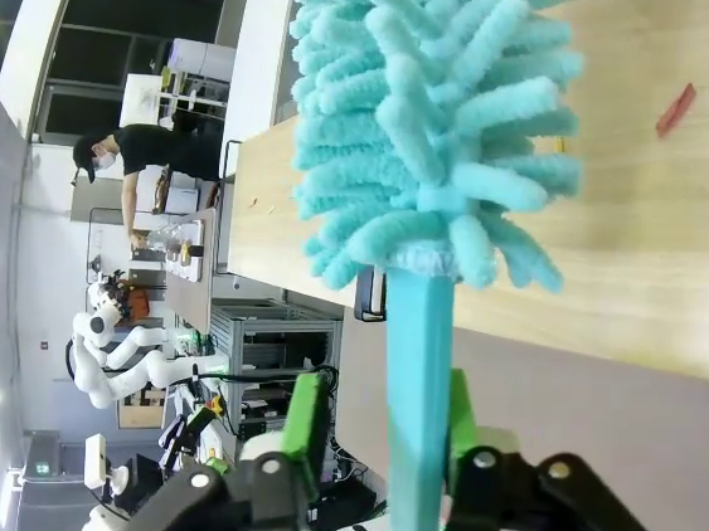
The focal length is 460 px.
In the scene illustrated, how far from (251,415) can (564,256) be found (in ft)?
8.039

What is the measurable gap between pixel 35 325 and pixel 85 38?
161.44 inches

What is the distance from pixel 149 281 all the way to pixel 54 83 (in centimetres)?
319.3

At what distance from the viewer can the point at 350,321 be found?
997mm

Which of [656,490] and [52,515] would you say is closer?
[656,490]

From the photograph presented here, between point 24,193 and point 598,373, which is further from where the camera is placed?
point 24,193

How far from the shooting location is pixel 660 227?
167 millimetres

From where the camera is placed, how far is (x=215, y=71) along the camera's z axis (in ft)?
15.553

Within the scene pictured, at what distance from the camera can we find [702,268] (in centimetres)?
14.9

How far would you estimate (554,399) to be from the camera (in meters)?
0.564

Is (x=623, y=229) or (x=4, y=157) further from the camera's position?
(x=4, y=157)

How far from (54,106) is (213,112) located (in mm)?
2691

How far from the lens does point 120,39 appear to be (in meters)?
5.485

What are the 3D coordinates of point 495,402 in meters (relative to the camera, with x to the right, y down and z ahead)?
(0.213, 0.208, 0.650)

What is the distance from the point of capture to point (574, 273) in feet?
0.675

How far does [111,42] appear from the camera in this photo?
17.799 ft

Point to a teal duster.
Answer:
(427, 127)

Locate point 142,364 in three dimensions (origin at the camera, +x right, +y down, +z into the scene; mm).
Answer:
(-1072, 493, 2105)
